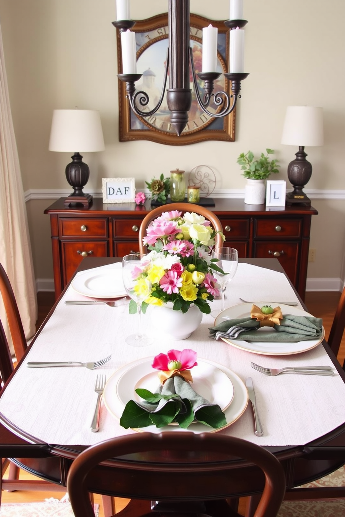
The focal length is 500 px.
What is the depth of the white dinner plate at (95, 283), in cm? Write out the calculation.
Opposite edges: (71, 286), (123, 281)
Real size ≈ 19.6 cm
Apparent size = √((123 - 71)² + (286 - 281)²) = 52 px
Depth = focal length × real size / apparent size = 500 × 19.6 / 52 = 188.5 cm
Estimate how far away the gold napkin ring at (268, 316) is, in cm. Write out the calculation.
Opposite edges: (250, 314), (282, 316)
Real size ≈ 9.7 cm
Apparent size = √((282 - 250)² + (316 - 314)²) = 32 px
Depth = focal length × real size / apparent size = 500 × 9.7 / 32 = 151.6 cm
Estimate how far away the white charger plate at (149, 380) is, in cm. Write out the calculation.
Opposite edges: (102, 395), (248, 395)
Real size ≈ 33.9 cm
Apparent size = 248 - 102 = 146 px
Depth = focal length × real size / apparent size = 500 × 33.9 / 146 = 116.1 cm
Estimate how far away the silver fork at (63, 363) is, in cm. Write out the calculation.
Opposite edges: (26, 366), (109, 360)
Real size ≈ 21.9 cm
Apparent size = √((109 - 26)² + (366 - 360)²) = 83 px
Depth = focal length × real size / apparent size = 500 × 21.9 / 83 = 131.9 cm
